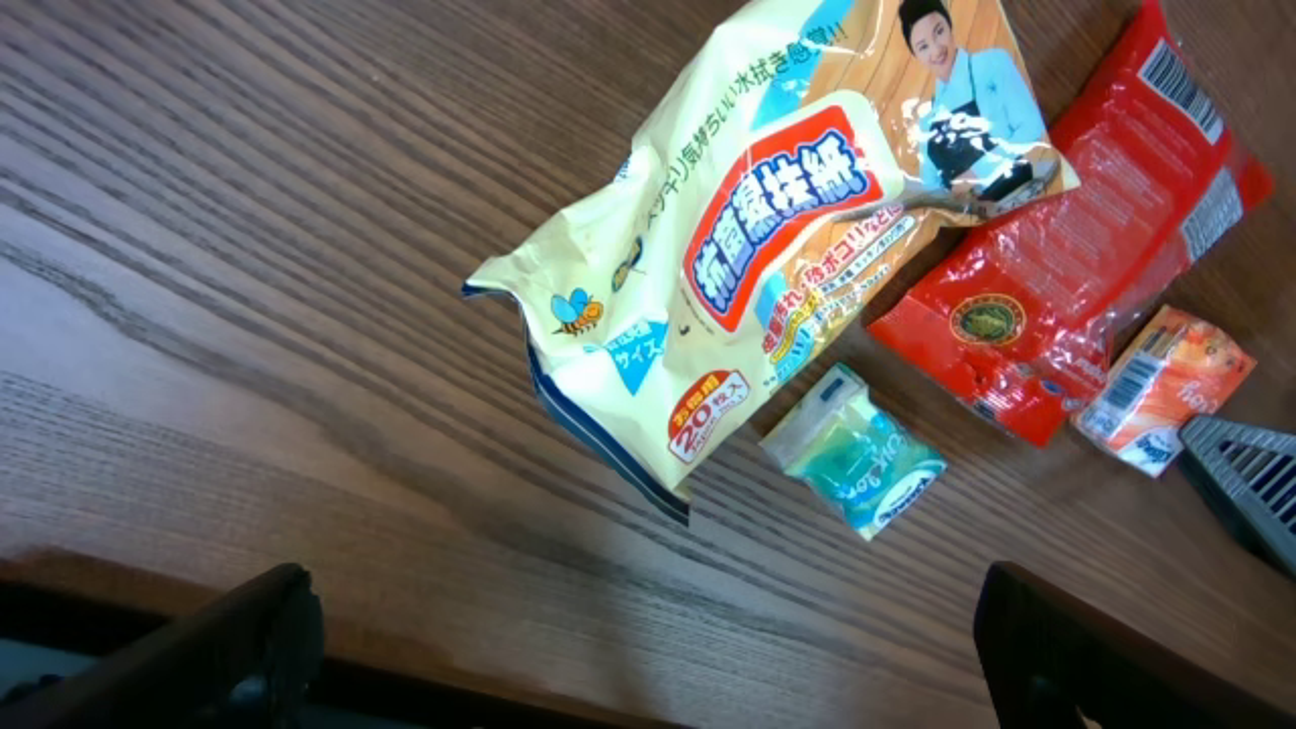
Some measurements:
the orange packet at 1181,367 aperture needed = 4 cm.
the orange packet at 1181,367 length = 7 cm.
depth to the red snack packet at 1005,325 = 27 cm.
measured depth of the orange packet at 1181,367 = 31 cm.
